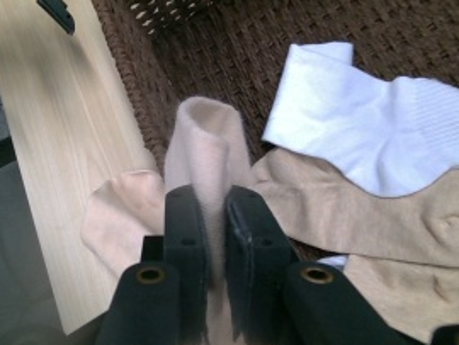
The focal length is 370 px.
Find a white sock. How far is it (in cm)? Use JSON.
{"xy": [386, 128], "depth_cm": 25.7}
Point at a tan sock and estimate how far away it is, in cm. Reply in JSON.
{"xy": [403, 216], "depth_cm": 23.4}
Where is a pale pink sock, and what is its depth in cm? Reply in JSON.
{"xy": [204, 152], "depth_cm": 10.6}
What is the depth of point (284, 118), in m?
0.28
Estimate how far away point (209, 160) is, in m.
0.10
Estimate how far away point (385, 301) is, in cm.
23.0
